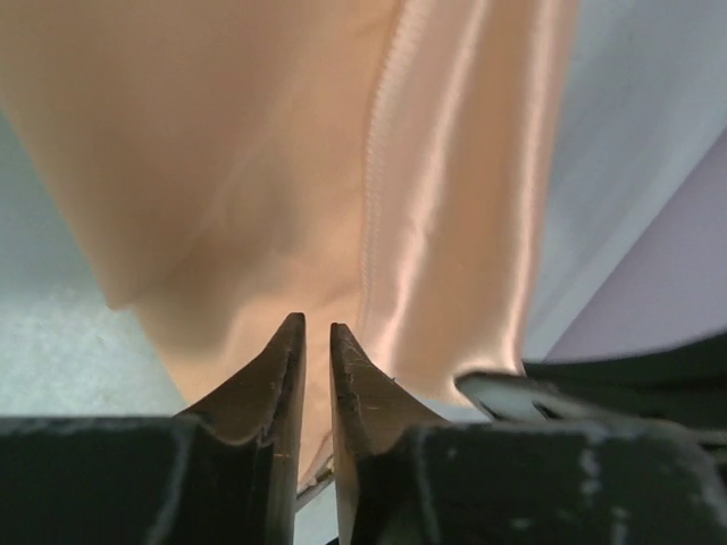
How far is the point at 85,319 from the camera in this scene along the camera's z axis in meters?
0.12

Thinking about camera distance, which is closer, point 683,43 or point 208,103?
point 208,103

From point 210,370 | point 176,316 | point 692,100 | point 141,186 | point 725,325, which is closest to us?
point 141,186

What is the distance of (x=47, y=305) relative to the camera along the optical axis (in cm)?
10.5

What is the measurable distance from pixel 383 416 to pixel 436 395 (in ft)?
0.57

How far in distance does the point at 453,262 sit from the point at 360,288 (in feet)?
0.14

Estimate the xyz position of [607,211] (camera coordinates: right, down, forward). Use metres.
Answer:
(0.231, -0.058, 0.486)

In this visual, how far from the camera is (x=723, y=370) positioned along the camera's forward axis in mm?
223

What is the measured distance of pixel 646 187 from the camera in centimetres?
56.1

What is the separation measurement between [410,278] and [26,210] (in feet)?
0.47

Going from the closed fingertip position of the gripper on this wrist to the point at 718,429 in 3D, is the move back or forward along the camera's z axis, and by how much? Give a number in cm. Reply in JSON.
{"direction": "forward", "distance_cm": 5.8}

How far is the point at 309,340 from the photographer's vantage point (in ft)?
0.60

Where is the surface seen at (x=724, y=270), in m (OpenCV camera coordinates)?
(0.523, -0.002, 0.753)

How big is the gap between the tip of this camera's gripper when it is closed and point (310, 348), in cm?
4.1

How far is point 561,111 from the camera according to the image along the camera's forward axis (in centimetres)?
25.6

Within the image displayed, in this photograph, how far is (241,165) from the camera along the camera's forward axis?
0.394ft

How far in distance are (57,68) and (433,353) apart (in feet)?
0.61

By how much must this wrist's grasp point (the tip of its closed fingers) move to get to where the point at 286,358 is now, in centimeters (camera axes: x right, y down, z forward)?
(-0.2, 0.0, -4.2)

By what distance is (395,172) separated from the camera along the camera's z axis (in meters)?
0.17

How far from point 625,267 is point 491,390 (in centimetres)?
68.2

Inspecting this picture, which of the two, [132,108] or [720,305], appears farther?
[720,305]

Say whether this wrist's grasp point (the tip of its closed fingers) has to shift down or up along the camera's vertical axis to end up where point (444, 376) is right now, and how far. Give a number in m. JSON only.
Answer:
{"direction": "down", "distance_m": 0.031}

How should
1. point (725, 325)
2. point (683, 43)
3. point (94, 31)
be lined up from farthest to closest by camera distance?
point (725, 325)
point (683, 43)
point (94, 31)

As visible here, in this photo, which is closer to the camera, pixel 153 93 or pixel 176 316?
pixel 153 93

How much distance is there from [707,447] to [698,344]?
0.156 ft

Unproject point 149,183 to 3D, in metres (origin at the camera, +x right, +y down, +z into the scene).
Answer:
(-0.048, -0.020, 0.104)

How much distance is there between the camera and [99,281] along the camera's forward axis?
0.364ft
